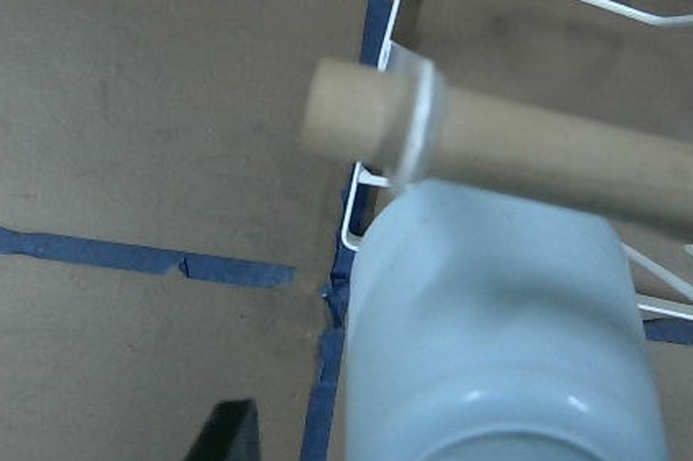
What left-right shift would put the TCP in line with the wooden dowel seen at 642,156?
Approximately 1.8 cm to the right.
